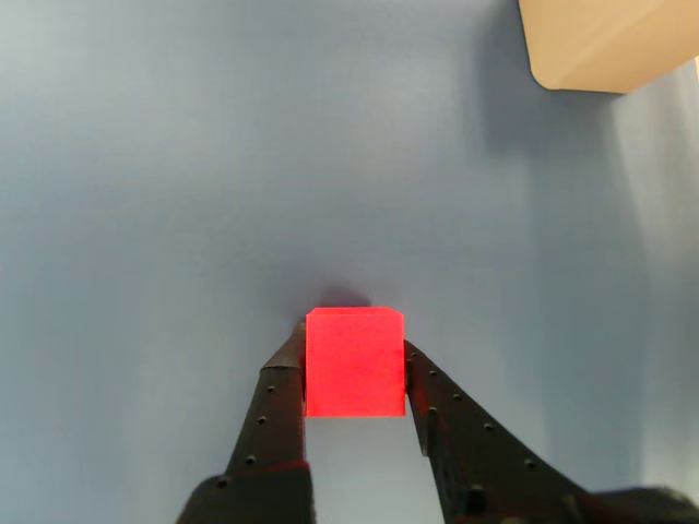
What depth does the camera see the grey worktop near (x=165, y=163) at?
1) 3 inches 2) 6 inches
2)

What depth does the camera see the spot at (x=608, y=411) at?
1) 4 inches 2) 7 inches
2)

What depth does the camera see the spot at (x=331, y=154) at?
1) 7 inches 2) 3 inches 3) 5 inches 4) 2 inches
1)

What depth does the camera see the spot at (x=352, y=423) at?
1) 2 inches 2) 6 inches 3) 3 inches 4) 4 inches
2)

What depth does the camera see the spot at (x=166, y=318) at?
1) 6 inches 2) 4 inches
1)

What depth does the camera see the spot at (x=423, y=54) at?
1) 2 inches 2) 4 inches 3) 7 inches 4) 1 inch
3)

